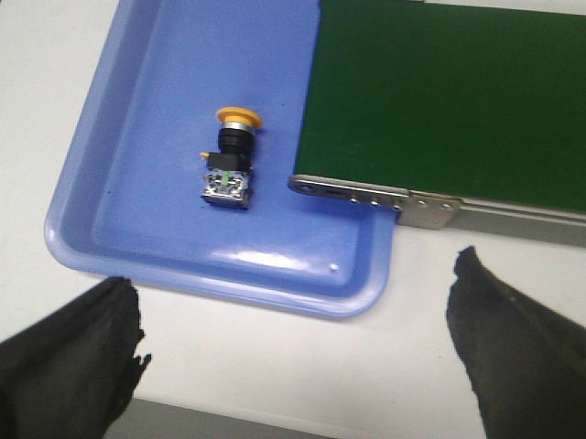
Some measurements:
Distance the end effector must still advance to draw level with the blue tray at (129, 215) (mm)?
249 millimeters.
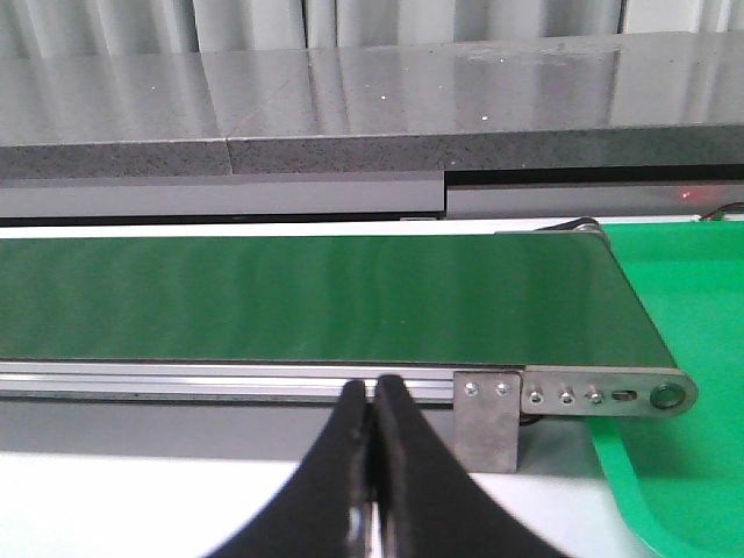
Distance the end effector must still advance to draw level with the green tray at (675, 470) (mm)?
144 millimeters.
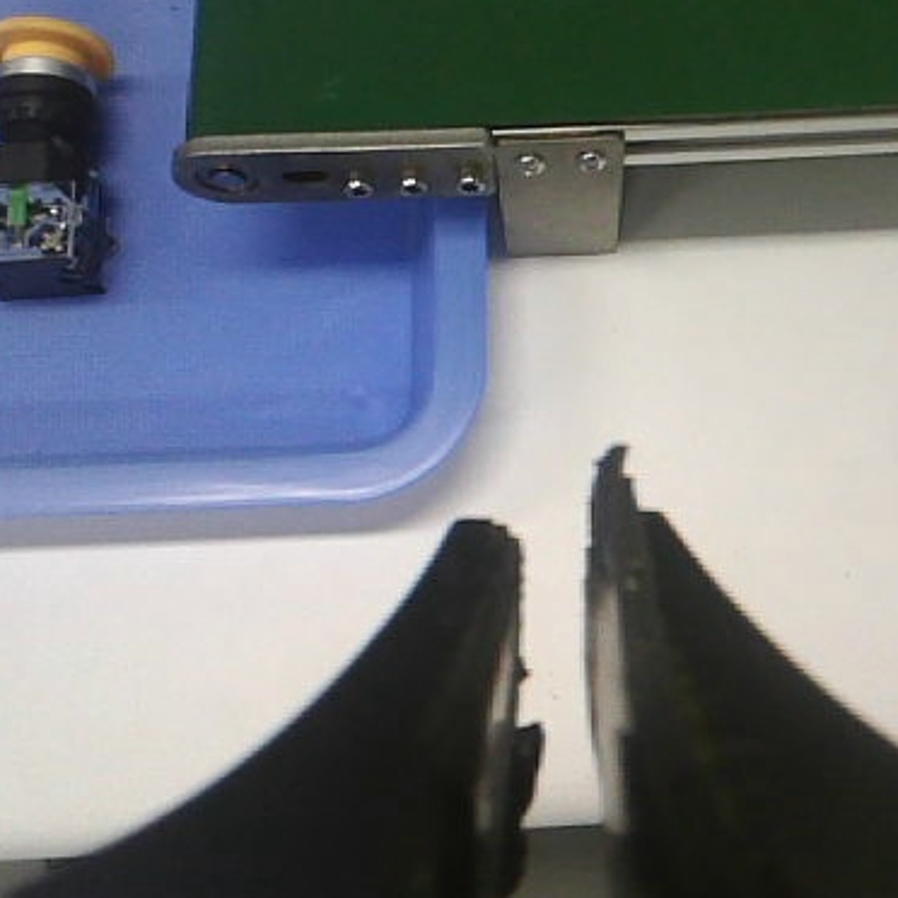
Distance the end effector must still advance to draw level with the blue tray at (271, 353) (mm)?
226 millimeters.
